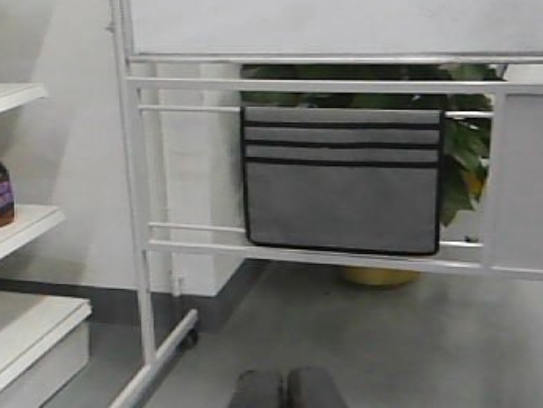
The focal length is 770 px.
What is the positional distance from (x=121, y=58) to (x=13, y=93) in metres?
0.306

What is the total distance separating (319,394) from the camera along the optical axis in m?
0.105

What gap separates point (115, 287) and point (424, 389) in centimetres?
90.0

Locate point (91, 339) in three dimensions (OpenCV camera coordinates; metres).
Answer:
(-0.493, 0.374, 2.123)

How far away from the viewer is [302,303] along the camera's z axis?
2.277 m

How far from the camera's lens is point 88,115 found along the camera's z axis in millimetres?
2017

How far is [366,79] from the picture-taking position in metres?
1.579

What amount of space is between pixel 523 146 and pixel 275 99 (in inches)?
24.15

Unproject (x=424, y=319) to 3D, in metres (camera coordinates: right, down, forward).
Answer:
(0.427, 0.324, 2.159)

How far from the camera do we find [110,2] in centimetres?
153.9

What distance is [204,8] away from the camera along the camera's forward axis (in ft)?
4.921

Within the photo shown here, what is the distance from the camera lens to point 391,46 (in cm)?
142.0

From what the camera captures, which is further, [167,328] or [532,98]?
[167,328]

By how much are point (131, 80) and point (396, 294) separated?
1117 mm

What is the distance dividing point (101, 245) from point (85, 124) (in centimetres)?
34.0

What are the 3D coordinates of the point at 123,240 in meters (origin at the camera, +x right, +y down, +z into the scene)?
(-0.405, 0.102, 2.116)

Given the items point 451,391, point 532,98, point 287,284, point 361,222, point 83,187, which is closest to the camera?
point 532,98

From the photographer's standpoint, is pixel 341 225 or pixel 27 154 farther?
pixel 27 154

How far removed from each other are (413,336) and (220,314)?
1.733 ft

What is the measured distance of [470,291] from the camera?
7.625 ft

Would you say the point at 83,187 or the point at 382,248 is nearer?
the point at 382,248

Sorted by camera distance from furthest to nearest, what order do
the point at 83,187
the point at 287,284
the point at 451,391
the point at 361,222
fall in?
1. the point at 287,284
2. the point at 83,187
3. the point at 451,391
4. the point at 361,222

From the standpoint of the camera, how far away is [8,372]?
5.506ft
